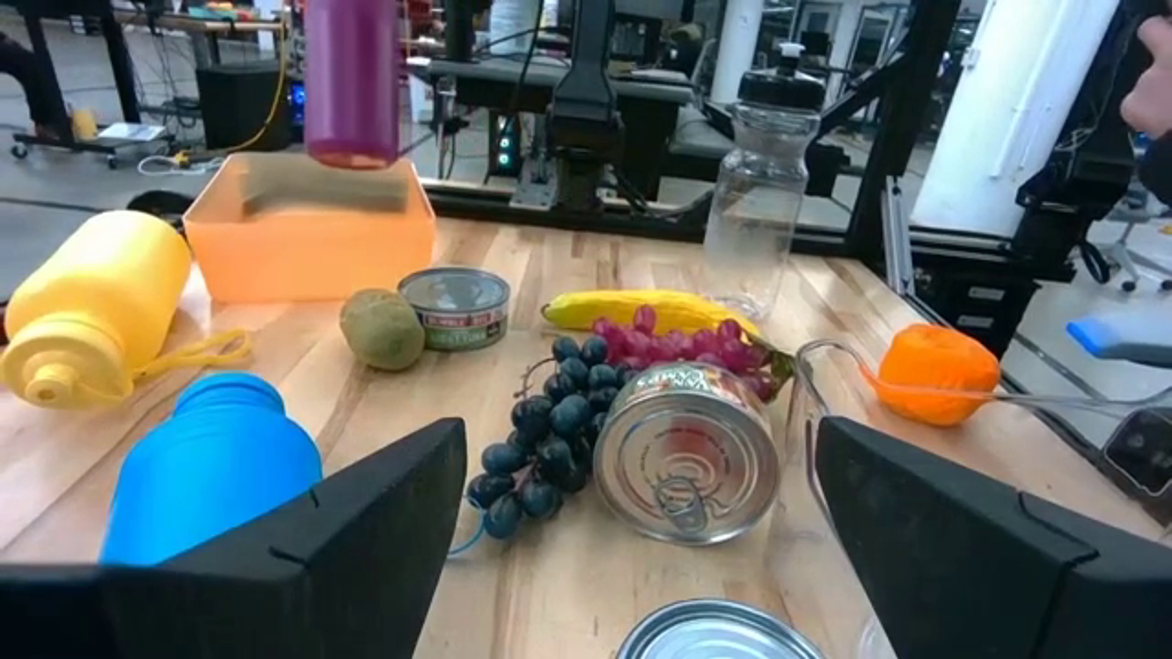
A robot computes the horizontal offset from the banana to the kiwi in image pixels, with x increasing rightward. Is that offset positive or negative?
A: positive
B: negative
B
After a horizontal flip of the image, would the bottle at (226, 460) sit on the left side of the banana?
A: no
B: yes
A
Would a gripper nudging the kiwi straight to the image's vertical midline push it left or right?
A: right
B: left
A
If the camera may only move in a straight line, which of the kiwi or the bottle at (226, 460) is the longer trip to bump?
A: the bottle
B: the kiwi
B
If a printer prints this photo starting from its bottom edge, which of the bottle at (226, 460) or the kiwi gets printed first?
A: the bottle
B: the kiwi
A
